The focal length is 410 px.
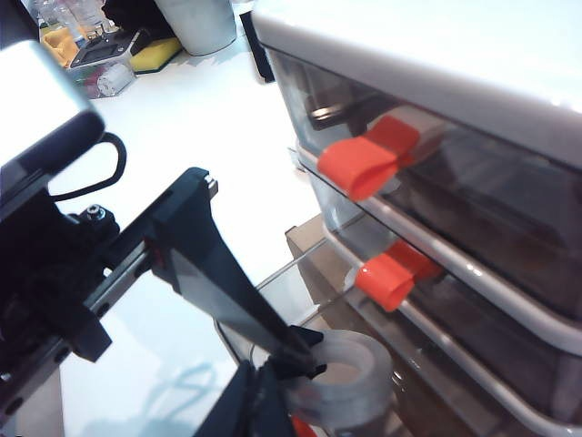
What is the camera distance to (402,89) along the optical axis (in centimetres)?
8.7

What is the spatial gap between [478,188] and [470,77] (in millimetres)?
26

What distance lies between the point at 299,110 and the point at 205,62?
2.600ft

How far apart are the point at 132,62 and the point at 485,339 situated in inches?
37.74

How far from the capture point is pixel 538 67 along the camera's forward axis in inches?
2.61

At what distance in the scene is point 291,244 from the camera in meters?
0.28

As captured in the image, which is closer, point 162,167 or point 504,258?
point 504,258

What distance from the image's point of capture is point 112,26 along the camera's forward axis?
1.05 meters

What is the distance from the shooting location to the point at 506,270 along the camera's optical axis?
0.314 feet

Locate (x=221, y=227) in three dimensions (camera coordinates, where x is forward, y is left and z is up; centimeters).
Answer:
(46.0, 8.3, -1.1)

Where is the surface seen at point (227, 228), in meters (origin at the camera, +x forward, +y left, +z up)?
(0.455, 0.075, -0.012)

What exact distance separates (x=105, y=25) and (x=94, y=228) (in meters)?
1.10

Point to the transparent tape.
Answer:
[350, 373]

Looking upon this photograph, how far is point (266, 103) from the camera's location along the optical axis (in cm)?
64.3

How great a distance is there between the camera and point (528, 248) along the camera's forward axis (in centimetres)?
8.6

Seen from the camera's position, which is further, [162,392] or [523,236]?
[162,392]

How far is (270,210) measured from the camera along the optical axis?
45.6 centimetres

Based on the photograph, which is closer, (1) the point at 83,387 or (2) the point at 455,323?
(2) the point at 455,323
